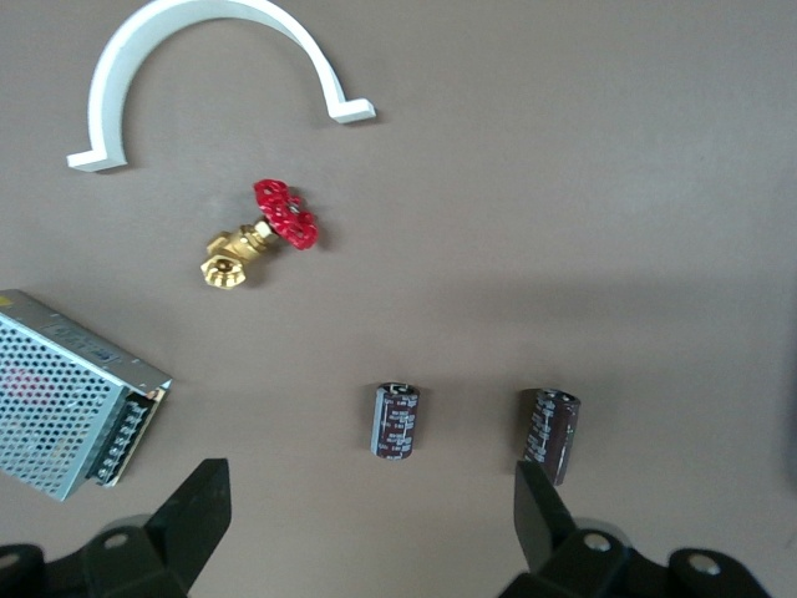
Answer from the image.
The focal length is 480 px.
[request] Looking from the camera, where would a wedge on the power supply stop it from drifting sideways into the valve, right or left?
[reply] right
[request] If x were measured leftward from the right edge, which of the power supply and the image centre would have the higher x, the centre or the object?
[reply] the object
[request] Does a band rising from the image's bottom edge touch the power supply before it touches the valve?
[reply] yes
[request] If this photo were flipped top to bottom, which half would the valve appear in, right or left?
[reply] left
